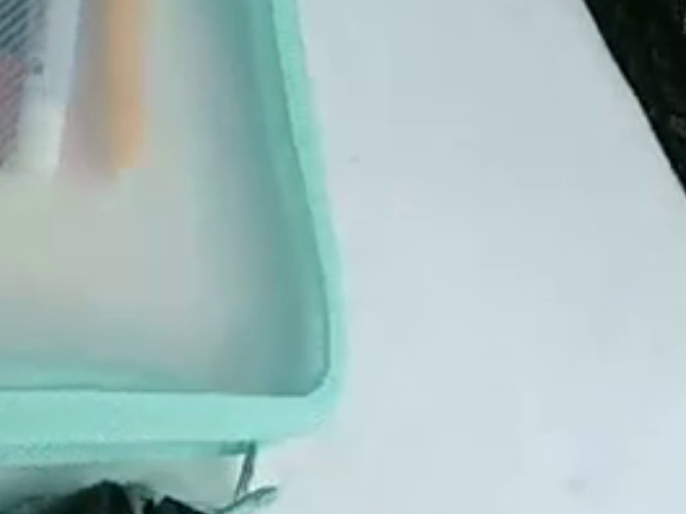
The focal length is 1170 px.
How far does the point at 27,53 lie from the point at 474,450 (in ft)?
0.57

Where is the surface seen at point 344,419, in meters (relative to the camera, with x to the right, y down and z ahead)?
(0.001, 0.045, 0.324)

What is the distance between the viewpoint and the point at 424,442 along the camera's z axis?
34.2 cm

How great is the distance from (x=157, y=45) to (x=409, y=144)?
0.318 ft

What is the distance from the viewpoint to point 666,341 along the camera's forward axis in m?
0.45

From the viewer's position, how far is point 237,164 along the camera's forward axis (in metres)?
0.33

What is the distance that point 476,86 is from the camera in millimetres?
416

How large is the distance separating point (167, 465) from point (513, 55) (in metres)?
0.23

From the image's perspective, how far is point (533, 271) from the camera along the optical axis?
405mm

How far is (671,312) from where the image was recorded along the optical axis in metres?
0.45

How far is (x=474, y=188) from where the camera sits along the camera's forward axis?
0.40 metres

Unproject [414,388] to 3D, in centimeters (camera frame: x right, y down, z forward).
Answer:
(2.1, 3.9, 34.7)

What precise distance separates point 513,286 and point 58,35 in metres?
0.17

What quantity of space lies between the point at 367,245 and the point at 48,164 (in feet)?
0.35

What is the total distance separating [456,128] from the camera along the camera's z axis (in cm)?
40.1

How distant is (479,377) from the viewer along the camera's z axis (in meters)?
0.37

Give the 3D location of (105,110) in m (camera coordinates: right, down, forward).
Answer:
(-0.061, -0.038, 0.300)

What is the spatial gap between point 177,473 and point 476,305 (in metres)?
0.14
